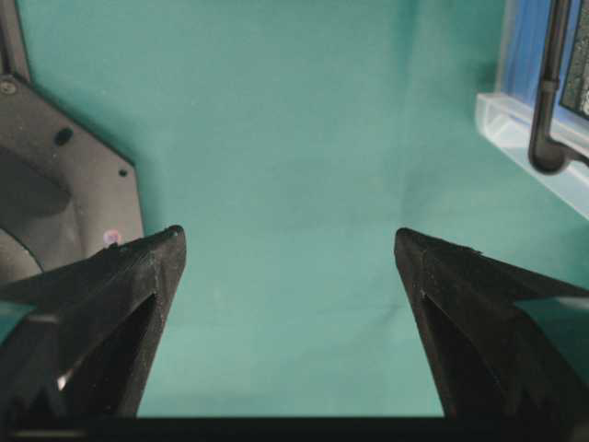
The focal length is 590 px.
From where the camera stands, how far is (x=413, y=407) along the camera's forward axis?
0.521 m

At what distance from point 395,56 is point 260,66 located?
88 millimetres

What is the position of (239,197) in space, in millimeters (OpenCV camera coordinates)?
(-31, -14, 410)

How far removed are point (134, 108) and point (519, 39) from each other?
0.829 ft

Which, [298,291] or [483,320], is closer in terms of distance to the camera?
[483,320]

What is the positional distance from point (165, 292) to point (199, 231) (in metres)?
0.269

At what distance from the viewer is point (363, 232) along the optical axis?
436 millimetres

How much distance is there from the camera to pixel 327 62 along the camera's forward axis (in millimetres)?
378

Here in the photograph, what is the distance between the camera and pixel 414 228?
44.1 centimetres

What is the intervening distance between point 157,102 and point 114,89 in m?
0.027

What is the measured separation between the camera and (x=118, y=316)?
0.119 meters

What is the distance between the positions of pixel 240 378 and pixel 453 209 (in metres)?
0.217

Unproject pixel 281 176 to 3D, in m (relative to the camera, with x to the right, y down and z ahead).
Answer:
(-0.002, -0.028, 0.407)

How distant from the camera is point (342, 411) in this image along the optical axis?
51.2 cm

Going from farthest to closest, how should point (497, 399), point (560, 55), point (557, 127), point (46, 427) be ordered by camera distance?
point (557, 127)
point (560, 55)
point (497, 399)
point (46, 427)

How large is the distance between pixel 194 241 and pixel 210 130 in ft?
0.274

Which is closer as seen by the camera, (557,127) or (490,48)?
(557,127)

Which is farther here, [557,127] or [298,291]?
[298,291]

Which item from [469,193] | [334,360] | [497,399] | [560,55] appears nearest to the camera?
[497,399]

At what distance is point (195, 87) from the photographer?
1.223 ft

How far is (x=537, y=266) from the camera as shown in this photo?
47.2cm

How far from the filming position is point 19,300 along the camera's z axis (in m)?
0.105

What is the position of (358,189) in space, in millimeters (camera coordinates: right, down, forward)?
(53, -20, 420)
